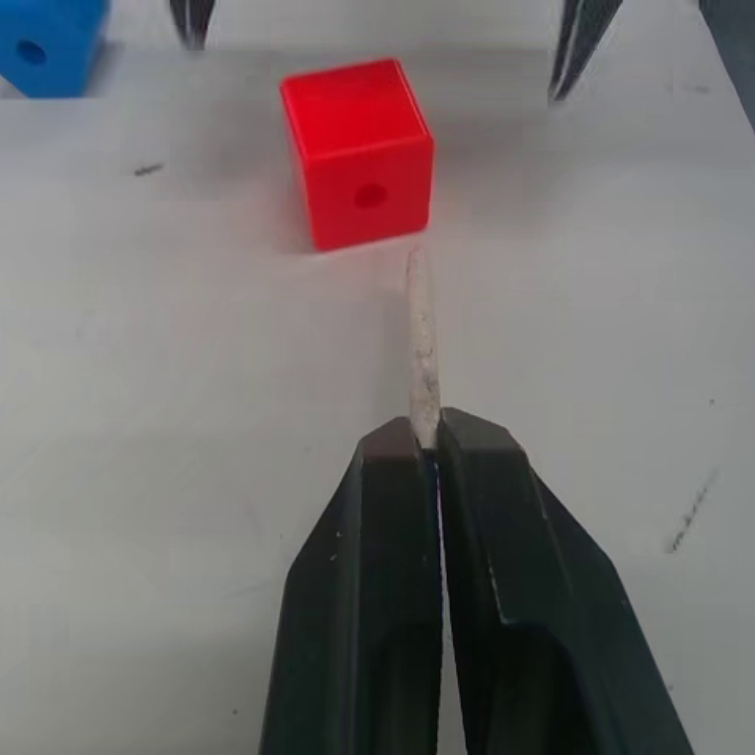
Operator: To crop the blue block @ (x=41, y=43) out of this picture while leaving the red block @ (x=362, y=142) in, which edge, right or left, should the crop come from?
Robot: left
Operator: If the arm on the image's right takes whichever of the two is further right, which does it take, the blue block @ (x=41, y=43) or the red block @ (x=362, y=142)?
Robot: the red block
